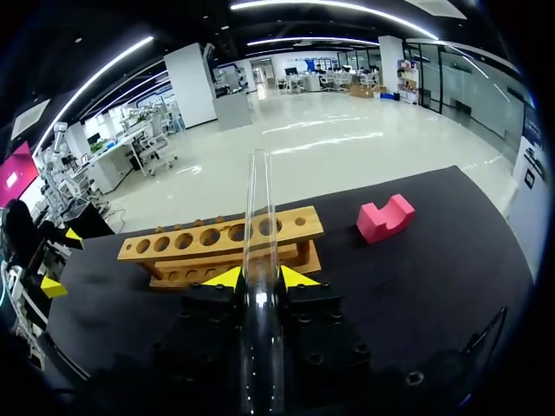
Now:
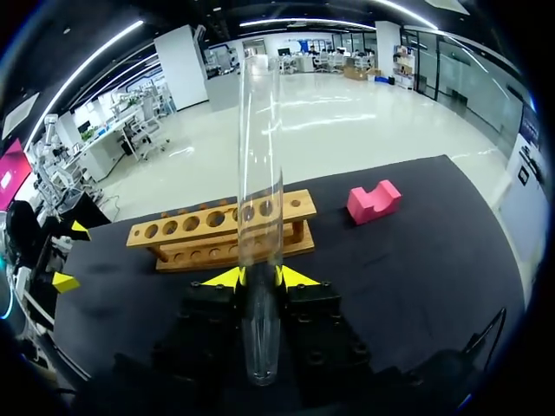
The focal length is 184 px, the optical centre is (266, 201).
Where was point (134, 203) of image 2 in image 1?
[140, 218]
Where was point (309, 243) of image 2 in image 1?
[315, 265]
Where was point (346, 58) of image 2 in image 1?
[351, 76]
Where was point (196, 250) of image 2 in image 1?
[192, 269]
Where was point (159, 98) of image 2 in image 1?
[169, 115]
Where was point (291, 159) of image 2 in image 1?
[299, 179]
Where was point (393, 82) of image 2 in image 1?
[398, 98]
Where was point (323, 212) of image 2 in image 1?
[331, 232]
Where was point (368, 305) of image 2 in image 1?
[380, 332]
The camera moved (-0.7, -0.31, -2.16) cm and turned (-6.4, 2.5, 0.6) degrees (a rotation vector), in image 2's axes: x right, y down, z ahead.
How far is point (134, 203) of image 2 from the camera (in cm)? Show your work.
Same point in image 1: (140, 218)
Lens distortion: too large to triangulate
Estimated depth ~ 169.9 cm
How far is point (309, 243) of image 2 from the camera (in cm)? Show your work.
Same point in image 1: (315, 265)
Lens distortion: small
Corrected for the turn = (315, 265) rotated by (6.4, -2.5, -0.6) degrees = (306, 242)
Shift in x = 306 - 309 = -3 px, too small to triangulate
Estimated depth ~ 23.3 cm
